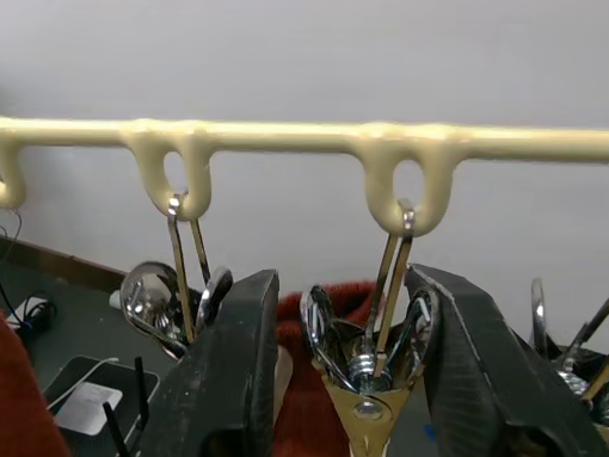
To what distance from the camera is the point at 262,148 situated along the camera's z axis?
0.084m

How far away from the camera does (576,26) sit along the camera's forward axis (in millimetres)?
567

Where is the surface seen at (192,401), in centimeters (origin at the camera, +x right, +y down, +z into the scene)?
(-1.5, 2.3, 6.2)

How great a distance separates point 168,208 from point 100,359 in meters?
1.094

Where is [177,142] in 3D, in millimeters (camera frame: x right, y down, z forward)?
(-22, -15, 81)

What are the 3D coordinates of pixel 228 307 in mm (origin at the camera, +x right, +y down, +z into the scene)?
(-13, 13, 77)

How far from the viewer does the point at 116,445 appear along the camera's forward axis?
86.6cm

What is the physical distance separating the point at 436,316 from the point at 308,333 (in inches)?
1.08

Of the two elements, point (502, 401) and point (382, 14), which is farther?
point (382, 14)

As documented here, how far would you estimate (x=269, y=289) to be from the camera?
0.083 m

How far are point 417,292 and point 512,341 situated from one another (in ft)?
0.073

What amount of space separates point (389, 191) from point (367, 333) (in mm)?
29

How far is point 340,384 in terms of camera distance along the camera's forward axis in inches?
3.78

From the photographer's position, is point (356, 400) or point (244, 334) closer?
point (244, 334)

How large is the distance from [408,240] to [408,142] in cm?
2.1

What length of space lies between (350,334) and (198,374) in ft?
0.123

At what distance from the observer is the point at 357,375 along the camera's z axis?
9.4 cm

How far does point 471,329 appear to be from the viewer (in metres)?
0.073

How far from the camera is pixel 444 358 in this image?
7.9cm

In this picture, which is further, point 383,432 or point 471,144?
point 383,432

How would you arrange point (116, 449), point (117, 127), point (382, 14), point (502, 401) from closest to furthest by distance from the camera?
point (502, 401)
point (117, 127)
point (382, 14)
point (116, 449)

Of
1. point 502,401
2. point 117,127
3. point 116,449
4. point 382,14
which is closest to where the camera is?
point 502,401

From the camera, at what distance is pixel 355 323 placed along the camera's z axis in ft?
0.311
